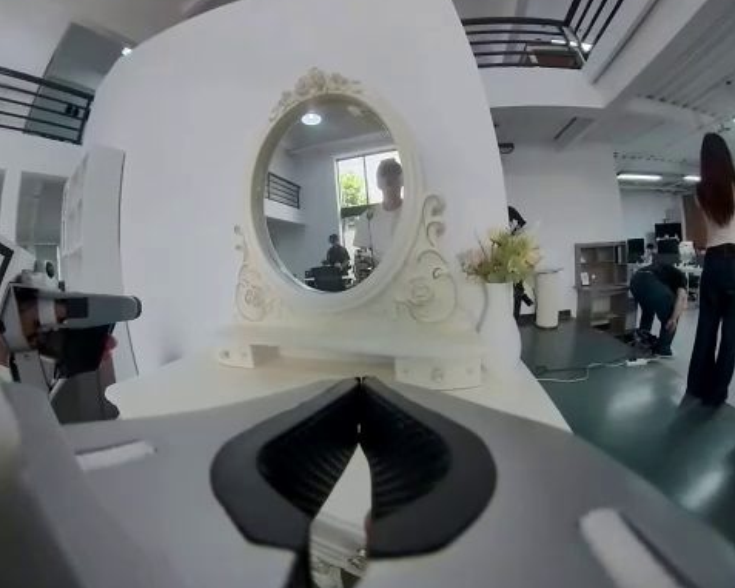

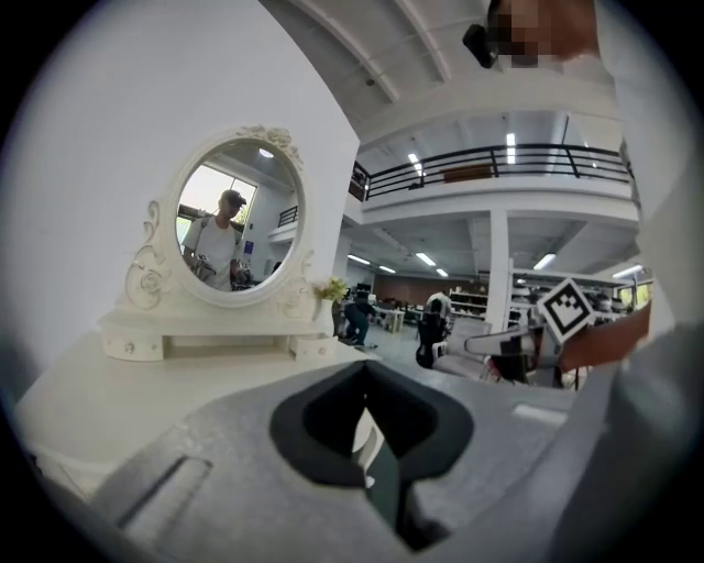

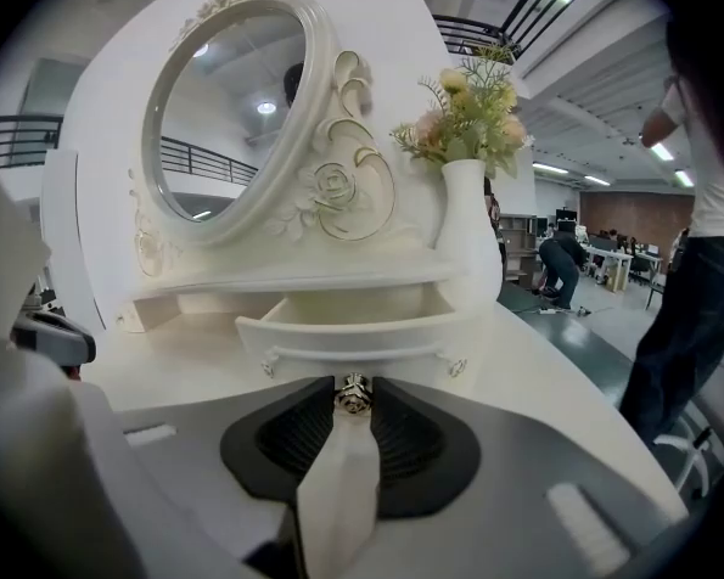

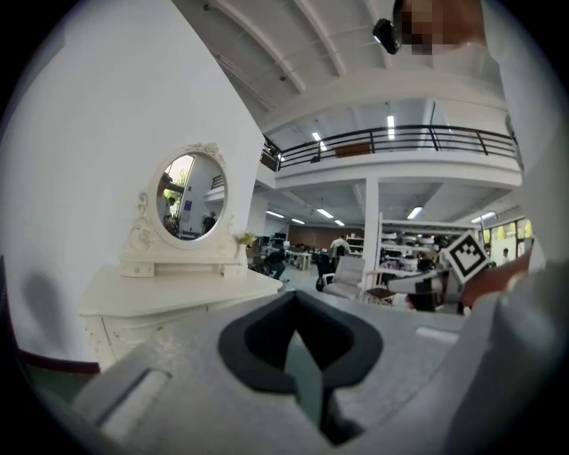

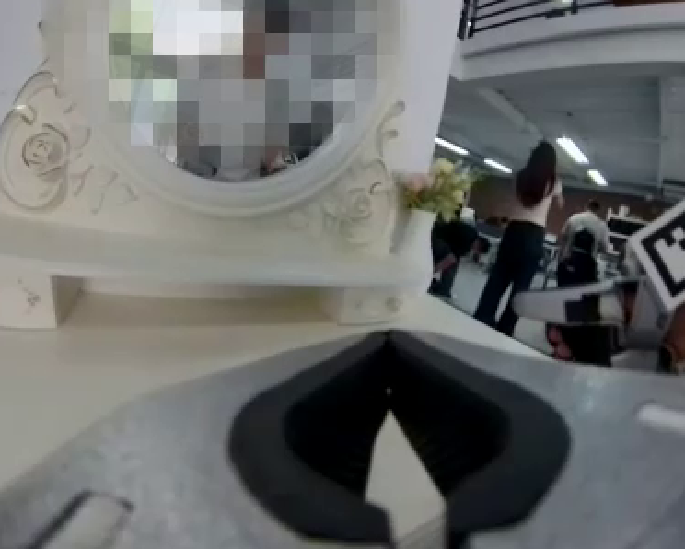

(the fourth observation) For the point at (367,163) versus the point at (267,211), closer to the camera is the point at (367,163).
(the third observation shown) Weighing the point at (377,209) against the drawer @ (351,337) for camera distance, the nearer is the drawer @ (351,337).
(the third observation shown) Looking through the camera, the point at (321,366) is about 4.4 inches away.
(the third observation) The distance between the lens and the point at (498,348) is 6.4 inches.
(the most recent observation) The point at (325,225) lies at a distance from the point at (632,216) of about 251.0 inches.
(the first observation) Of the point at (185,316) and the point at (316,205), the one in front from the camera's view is the point at (316,205).
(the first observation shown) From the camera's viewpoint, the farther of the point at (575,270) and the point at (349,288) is the point at (575,270).
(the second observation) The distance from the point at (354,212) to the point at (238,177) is 109.5 inches.
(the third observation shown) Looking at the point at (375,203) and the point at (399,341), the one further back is the point at (375,203).
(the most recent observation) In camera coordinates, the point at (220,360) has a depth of 13.3 inches.
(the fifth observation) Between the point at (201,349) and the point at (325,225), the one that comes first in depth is the point at (201,349).
